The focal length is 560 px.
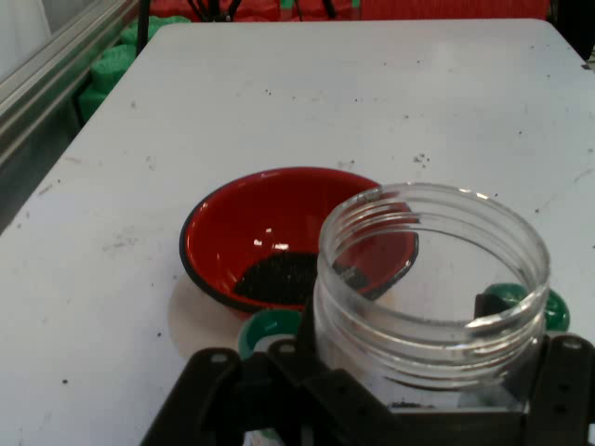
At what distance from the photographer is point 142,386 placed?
349 mm

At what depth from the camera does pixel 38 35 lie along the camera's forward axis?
917 millimetres

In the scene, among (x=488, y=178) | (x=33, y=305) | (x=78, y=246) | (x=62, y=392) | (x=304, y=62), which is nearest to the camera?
(x=62, y=392)

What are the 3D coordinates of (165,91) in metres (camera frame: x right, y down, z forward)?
(-0.161, -0.164, 0.694)

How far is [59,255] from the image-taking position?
0.451 metres

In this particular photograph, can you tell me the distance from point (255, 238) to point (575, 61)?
533 mm

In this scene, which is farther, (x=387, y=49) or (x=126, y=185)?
(x=387, y=49)

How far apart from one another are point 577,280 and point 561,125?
242mm

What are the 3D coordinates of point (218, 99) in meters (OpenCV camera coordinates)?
(-0.095, -0.149, 0.672)

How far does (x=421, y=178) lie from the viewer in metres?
0.522

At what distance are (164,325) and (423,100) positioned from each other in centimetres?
41.3

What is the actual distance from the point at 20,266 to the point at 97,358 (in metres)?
0.126

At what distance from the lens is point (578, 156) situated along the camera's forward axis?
54.1cm

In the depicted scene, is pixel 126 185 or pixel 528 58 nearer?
pixel 126 185

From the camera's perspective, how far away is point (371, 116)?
2.048ft

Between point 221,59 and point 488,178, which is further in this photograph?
point 221,59

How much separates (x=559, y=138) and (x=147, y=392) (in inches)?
18.10

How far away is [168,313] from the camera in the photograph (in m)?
0.397

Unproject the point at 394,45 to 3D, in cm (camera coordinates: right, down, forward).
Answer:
(13.6, -25.1, 79.1)

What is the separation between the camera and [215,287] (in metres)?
0.327

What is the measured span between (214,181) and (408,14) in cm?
55.3

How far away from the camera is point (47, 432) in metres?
0.327

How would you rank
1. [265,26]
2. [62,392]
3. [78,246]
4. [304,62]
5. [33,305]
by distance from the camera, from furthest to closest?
[265,26] → [304,62] → [78,246] → [33,305] → [62,392]
